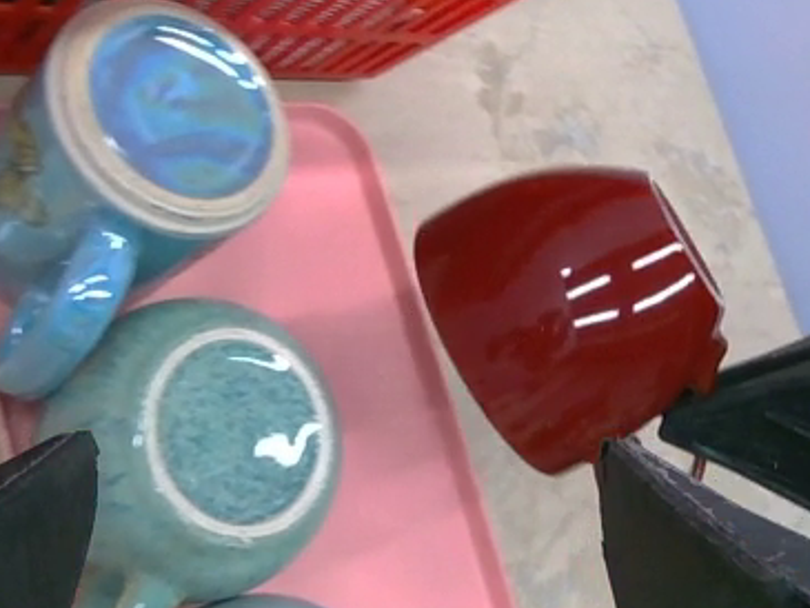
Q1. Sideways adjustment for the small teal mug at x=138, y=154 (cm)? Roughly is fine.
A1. left by 7

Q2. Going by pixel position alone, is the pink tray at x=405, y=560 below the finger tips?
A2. Yes

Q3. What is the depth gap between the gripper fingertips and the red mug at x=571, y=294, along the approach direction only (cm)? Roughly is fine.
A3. 11

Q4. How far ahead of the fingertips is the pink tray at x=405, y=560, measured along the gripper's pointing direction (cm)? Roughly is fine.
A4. 11

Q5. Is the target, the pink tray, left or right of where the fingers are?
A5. right

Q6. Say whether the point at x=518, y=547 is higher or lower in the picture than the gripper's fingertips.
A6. Lower

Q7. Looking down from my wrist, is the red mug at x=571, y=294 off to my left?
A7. No

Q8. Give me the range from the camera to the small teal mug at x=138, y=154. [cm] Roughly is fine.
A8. 26

